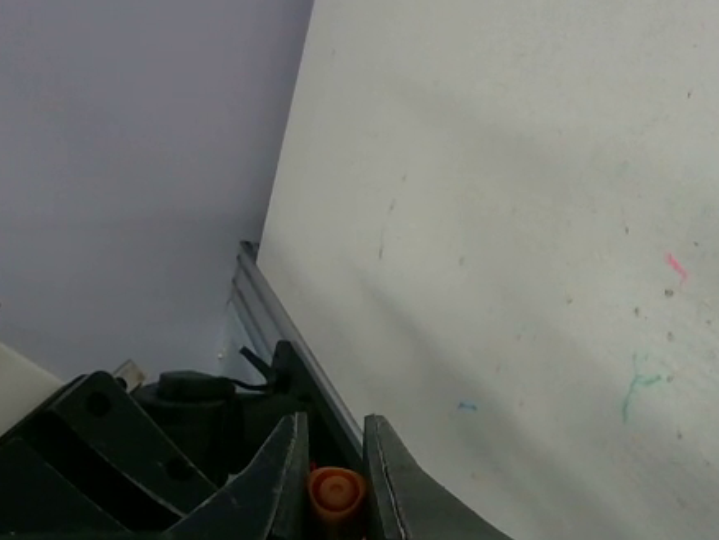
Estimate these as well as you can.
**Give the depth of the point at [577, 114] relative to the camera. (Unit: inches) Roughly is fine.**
12

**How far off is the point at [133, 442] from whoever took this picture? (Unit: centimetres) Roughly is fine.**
19

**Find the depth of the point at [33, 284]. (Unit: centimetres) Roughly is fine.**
67

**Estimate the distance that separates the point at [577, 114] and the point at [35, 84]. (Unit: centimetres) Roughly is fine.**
51

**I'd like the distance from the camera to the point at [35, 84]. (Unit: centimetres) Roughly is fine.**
60

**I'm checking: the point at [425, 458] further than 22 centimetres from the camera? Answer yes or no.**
Yes

